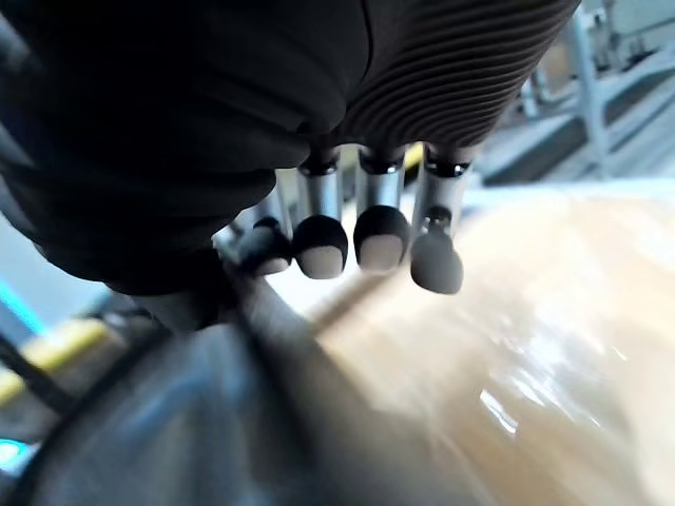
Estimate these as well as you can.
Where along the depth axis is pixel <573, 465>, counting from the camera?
5 inches.
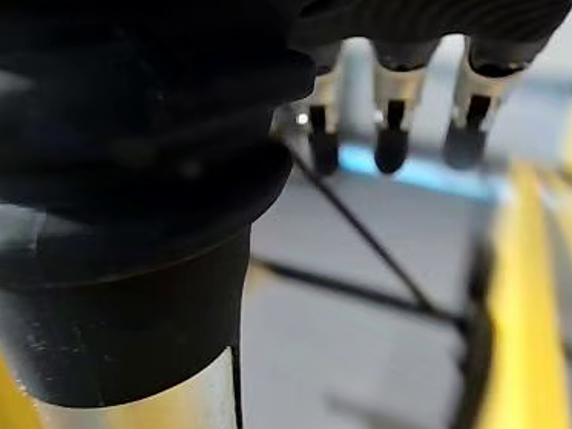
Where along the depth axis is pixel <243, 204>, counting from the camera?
3 inches.
